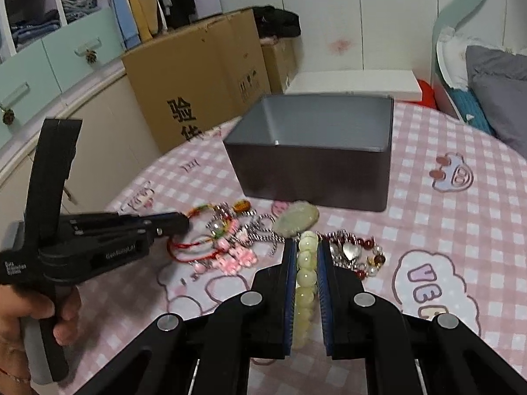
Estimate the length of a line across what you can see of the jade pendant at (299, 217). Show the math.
Real size ≈ 4.0 cm
Edges: (279, 236), (312, 205)
Size in pixels = √((312 - 279)² + (236 - 205)²) = 45 px
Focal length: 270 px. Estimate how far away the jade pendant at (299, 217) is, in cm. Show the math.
Distance from the camera = focal length · real size / size in pixels = 270 · 4.0 / 45 = 24.0 cm
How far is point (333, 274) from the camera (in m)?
0.10
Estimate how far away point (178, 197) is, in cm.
28.4
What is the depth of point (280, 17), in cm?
103.8
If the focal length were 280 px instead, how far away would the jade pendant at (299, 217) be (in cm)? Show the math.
Distance from the camera = focal length · real size / size in pixels = 280 · 4.0 / 45 = 24.9 cm
